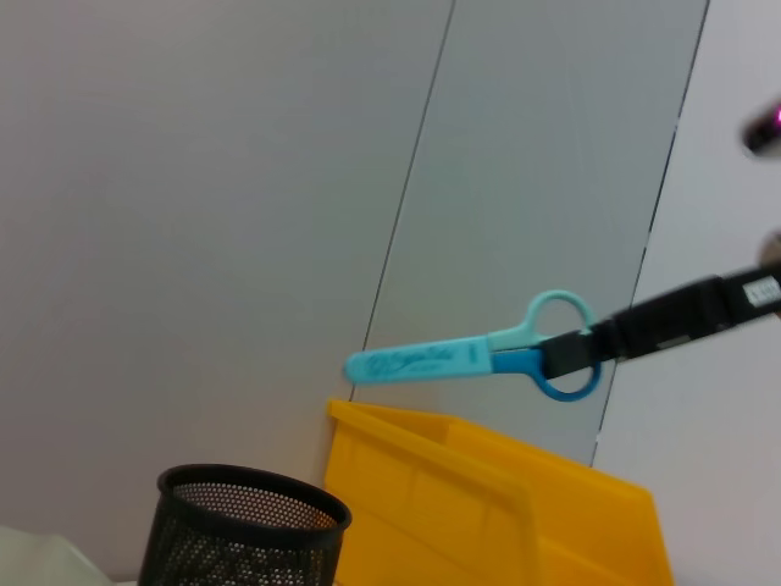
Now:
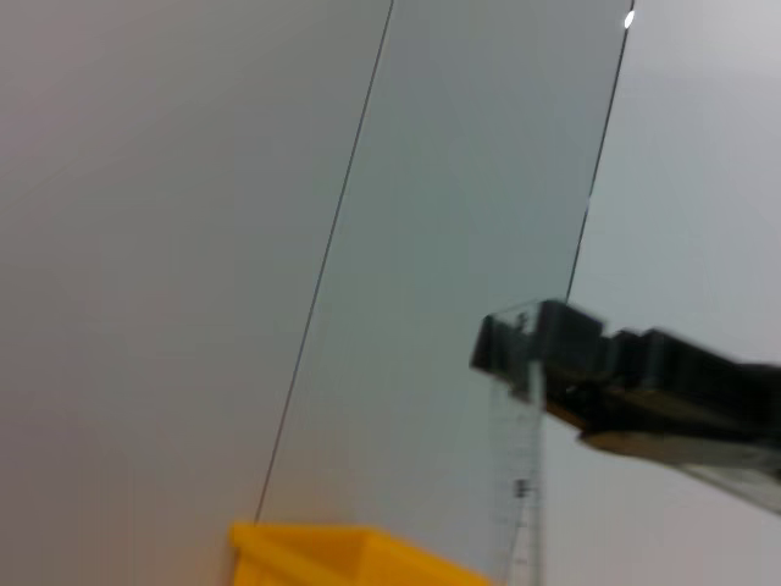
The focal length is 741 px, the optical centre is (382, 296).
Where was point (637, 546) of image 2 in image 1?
[717, 451]
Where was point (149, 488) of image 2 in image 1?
[258, 361]
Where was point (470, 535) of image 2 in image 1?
[550, 436]
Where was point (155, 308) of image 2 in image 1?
[260, 201]
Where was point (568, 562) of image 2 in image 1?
[647, 466]
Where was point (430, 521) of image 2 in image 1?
[511, 419]
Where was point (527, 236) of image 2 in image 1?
[611, 148]
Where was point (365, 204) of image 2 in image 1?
[448, 112]
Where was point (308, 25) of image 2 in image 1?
out of view
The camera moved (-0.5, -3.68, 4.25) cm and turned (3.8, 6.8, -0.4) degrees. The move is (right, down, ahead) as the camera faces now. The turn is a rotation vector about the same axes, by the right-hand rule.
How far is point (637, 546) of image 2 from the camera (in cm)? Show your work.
In image 1: (717, 451)
Lens distortion: small
Corrected for the turn = (717, 451) rotated by (-3.8, -6.8, 0.4) degrees = (619, 497)
Parallax in y = 497 - 546 = -49 px
Pixels from centre = 497 - 296 = 201 px
Depth = (focal length * move down - pixels from centre * move ahead) / parallax = (741 * (-3.68) - 201 * 4.25) / (-49) = (-2726.88 - 854.25) / (-49) = -3581.13 / (-49) = 73.1 cm
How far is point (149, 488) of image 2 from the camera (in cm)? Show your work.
In image 1: (258, 361)
Lens distortion: small
Corrected for the turn = (258, 361) rotated by (-3.8, -6.8, 0.4) degrees = (163, 412)
Parallax in y = 412 - 488 = -76 px
Pixels from centre = 412 - 296 = 116 px
Depth = (focal length * move down - pixels from centre * move ahead) / parallax = (741 * (-3.68) - 116 * 4.25) / (-76) = (-2726.88 - 493) / (-76) = -3219.88 / (-76) = 42.4 cm
